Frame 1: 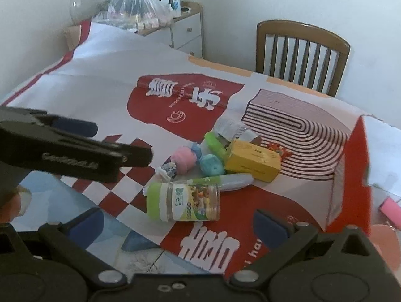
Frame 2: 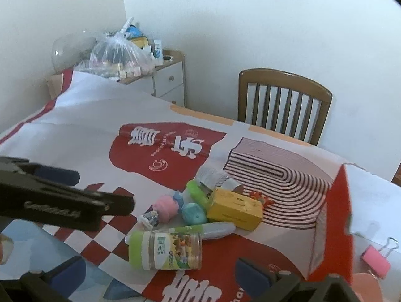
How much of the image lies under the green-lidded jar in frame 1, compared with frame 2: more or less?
more
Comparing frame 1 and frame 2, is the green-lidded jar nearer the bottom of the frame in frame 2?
yes
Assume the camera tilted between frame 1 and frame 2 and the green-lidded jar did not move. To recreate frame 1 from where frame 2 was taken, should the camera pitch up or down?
down
